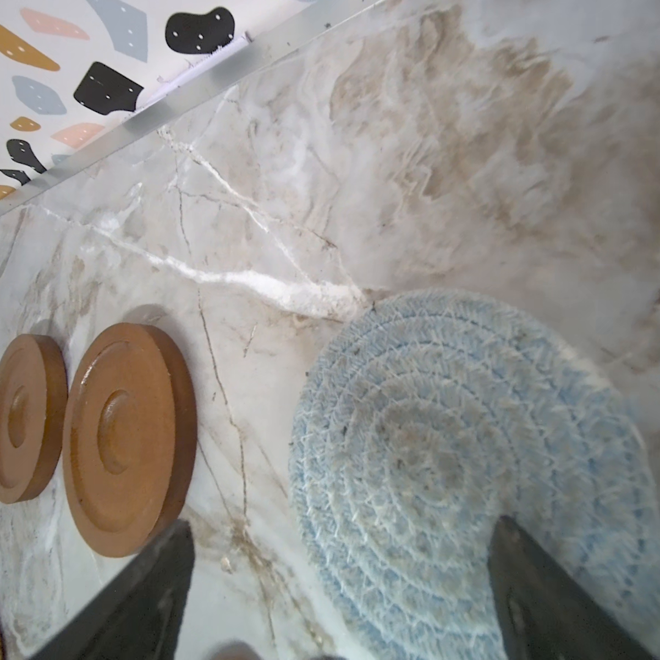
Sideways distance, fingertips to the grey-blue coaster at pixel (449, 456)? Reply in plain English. Roughly 3.0 cm to the right for the grey-blue coaster at pixel (449, 456).
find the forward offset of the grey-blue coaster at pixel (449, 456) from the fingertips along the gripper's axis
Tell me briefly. Approx. 1.6 cm.
